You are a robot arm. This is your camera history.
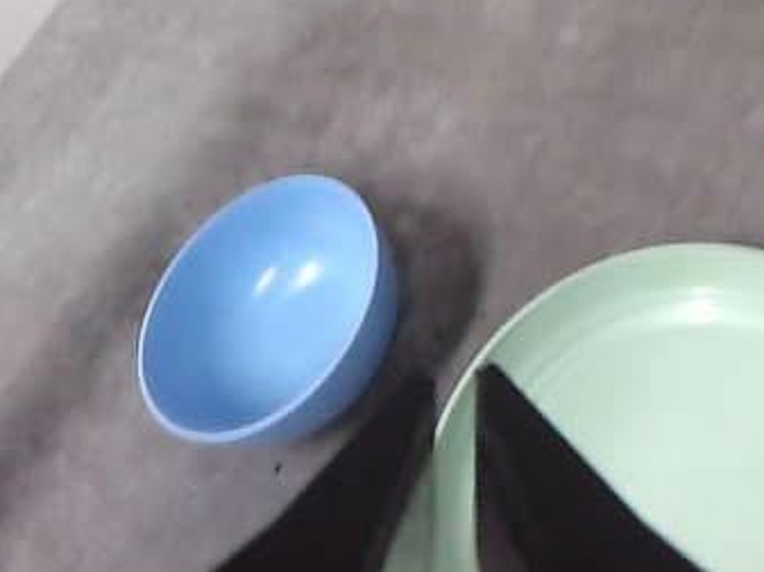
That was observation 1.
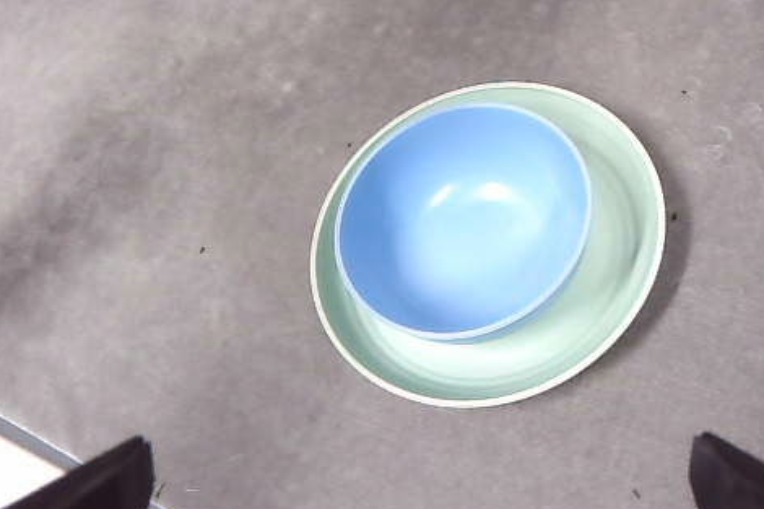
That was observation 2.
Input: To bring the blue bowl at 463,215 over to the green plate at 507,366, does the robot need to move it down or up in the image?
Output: down
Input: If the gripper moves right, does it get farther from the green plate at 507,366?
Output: No
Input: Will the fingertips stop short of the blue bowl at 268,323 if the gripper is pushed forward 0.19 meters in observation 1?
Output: Yes
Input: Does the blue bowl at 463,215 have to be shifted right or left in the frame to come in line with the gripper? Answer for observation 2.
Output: left
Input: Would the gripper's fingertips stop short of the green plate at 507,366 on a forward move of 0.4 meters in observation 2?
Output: No
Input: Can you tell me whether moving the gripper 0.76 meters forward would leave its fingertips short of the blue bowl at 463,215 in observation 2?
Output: No
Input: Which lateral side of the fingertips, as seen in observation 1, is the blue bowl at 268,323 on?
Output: left
